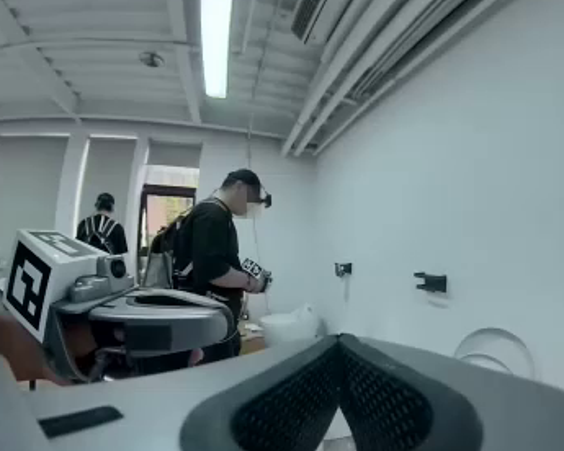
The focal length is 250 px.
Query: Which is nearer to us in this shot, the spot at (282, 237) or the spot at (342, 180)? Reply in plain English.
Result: The spot at (342, 180), it seems.
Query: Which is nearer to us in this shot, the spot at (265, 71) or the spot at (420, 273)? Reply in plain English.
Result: The spot at (420, 273), it seems.
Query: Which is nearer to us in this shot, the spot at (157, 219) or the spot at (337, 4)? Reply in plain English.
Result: The spot at (337, 4), it seems.
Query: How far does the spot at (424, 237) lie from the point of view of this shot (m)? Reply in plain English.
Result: Depth: 1.27 meters.
